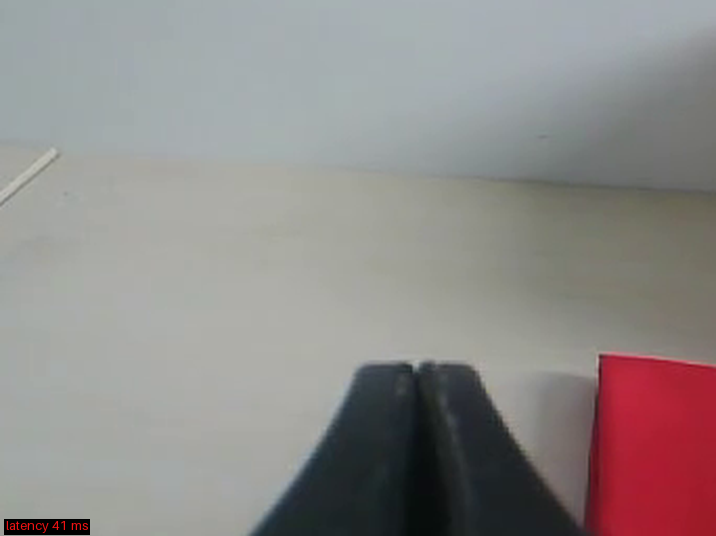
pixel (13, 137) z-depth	73.5 centimetres
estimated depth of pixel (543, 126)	65.5 centimetres
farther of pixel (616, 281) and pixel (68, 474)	Pixel (616, 281)
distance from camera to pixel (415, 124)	67.1 centimetres
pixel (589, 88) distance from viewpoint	63.4 centimetres
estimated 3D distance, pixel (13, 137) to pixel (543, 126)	37.0 centimetres
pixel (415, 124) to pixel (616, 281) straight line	17.7 centimetres
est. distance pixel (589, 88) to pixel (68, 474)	37.8 centimetres
